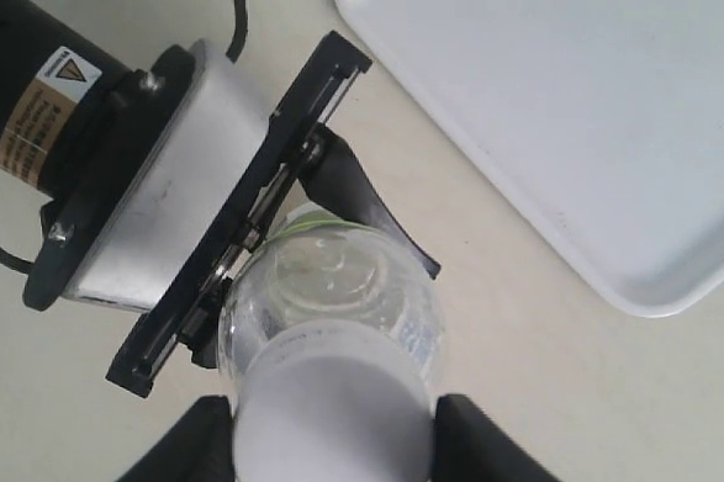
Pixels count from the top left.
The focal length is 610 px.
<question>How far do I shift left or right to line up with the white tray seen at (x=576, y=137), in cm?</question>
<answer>right: 13.5cm</answer>
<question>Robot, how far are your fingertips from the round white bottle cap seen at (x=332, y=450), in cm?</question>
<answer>about 0.9cm</answer>
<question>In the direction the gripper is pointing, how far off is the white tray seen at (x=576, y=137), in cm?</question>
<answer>about 23.0cm</answer>
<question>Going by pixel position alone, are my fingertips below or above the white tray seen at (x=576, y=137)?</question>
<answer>below</answer>
